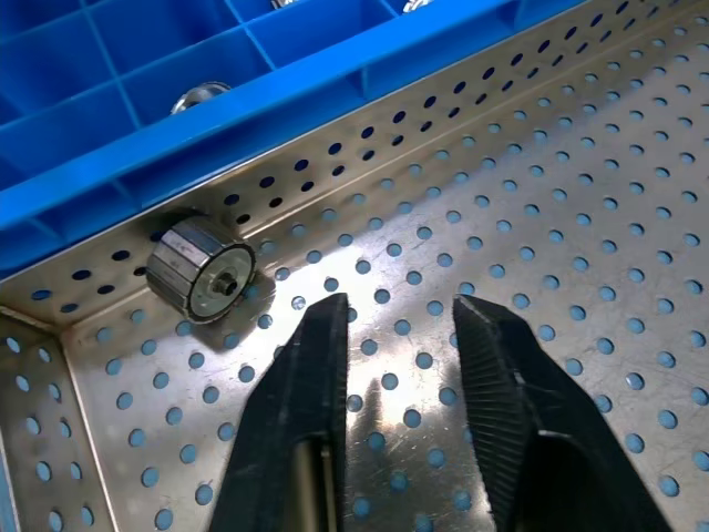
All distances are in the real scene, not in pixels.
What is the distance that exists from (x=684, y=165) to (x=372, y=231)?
5.50 inches

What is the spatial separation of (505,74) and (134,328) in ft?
0.613

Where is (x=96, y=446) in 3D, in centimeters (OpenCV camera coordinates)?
(-8.9, 6.2, 15.3)

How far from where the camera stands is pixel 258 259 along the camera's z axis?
17.8 cm

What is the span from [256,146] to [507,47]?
4.29 inches

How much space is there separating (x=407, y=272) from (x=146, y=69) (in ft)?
0.431

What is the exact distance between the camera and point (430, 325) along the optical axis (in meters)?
0.165

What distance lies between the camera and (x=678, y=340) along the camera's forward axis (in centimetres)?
15.8

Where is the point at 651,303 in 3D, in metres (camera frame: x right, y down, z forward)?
(0.116, 0.012, 0.164)

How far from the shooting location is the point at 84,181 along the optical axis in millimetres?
126

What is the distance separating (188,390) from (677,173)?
22.0 centimetres

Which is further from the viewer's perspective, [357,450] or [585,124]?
[585,124]

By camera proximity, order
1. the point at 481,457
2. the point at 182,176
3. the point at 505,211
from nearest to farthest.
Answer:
1. the point at 481,457
2. the point at 182,176
3. the point at 505,211

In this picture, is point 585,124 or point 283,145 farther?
point 585,124

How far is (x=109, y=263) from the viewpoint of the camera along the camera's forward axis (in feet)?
0.504

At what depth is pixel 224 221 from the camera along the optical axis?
169 mm

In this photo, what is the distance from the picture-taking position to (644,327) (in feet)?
0.528

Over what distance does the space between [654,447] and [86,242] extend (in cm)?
20.0

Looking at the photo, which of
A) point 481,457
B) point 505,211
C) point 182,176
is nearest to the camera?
point 481,457

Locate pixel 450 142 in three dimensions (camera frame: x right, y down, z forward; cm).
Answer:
(4.7, -5.9, 19.7)

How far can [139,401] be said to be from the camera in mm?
158

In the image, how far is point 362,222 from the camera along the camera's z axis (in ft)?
0.601
